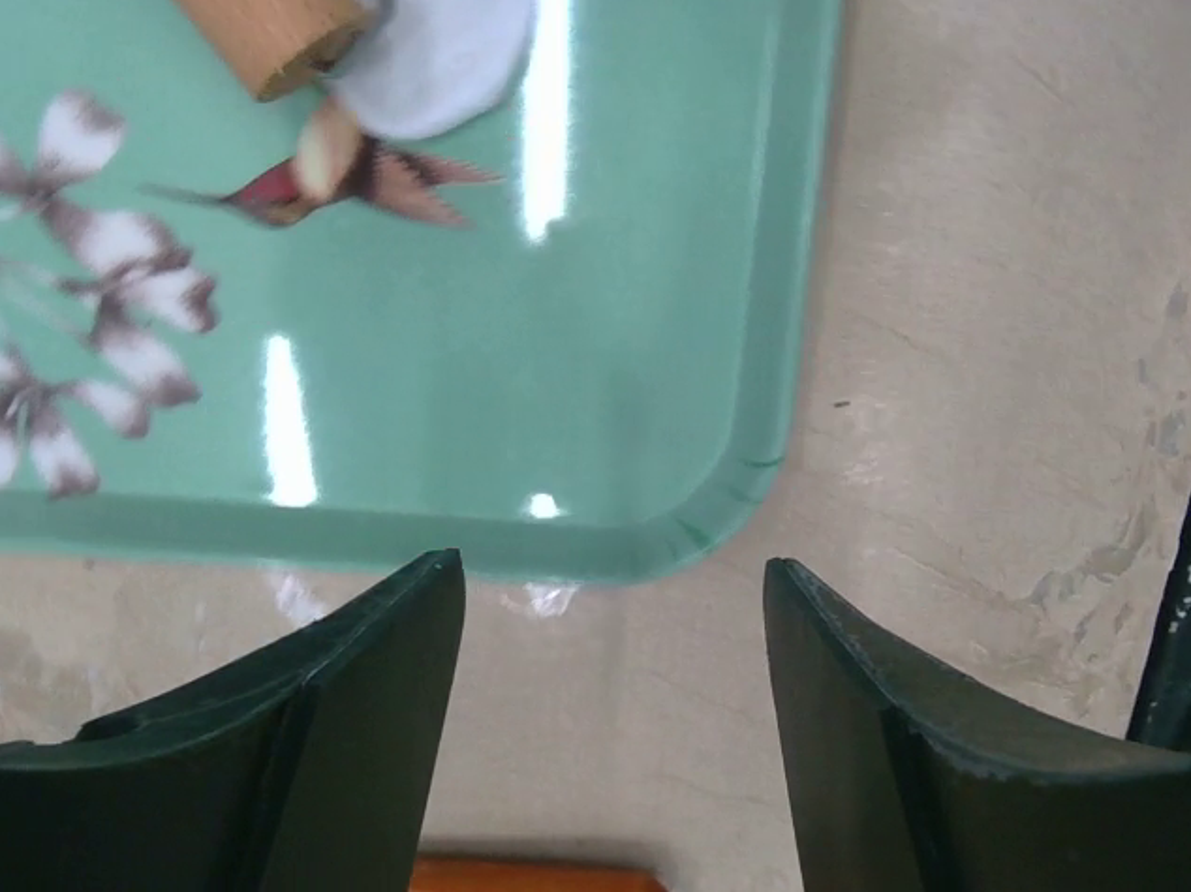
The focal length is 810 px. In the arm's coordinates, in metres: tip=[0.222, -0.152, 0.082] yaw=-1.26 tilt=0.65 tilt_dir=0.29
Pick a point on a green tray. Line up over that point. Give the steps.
Green tray: at (363, 385)
Going straight down, the gripper lands at: (618, 487)
Gap right in the picture ~ -0.066 m
Gap up in the picture ~ 0.027 m
Picture right, in the arm's axes = (cos(yaw), sin(yaw)) = (cos(-1.26), sin(-1.26)) = (0.306, -0.952)
Picture up, in the arm's axes = (-sin(yaw), cos(yaw)) = (0.952, 0.306)
Move = gap right * picture right + gap up * picture up = -0.066 * (0.306, -0.952) + 0.027 * (0.952, 0.306) = (0.006, 0.071) m
New position = tip + move = (0.222, -0.152) + (0.006, 0.071) = (0.228, -0.081) m
Distance to move = sqrt(0.006**2 + 0.071**2) = 0.071 m
Already lined up (within 0.02 m)? 0.071 >= 0.02, so no
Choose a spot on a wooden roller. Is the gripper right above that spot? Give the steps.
Wooden roller: at (280, 32)
Going straight down, the gripper lands at: (618, 487)
Gap right in the picture ~ -0.068 m
Gap up in the picture ~ 0.103 m
Picture right, in the arm's axes = (cos(yaw), sin(yaw)) = (cos(-1.26), sin(-1.26)) = (0.306, -0.952)
Picture up, in the arm's axes = (-sin(yaw), cos(yaw)) = (0.952, 0.306)
Move = gap right * picture right + gap up * picture up = -0.068 * (0.306, -0.952) + 0.103 * (0.952, 0.306) = (0.077, 0.096) m
New position = tip + move = (0.222, -0.152) + (0.077, 0.096) = (0.299, -0.056) m
Distance to move = sqrt(0.077**2 + 0.096**2) = 0.123 m
Lined up (within 0.02 m)? 0.123 >= 0.02, so no
